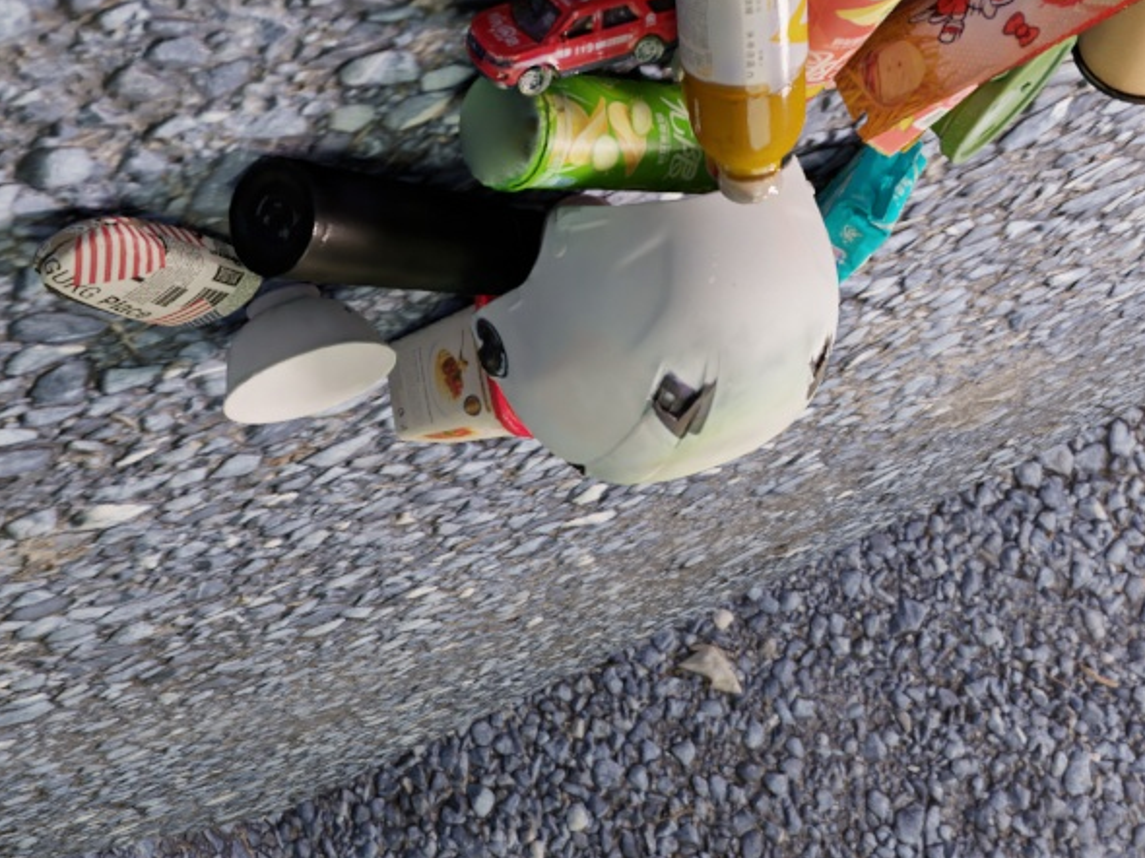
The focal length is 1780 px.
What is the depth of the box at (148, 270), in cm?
103.7
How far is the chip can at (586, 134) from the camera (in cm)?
106.9
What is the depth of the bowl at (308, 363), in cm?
118.7
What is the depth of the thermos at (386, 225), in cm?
108.9
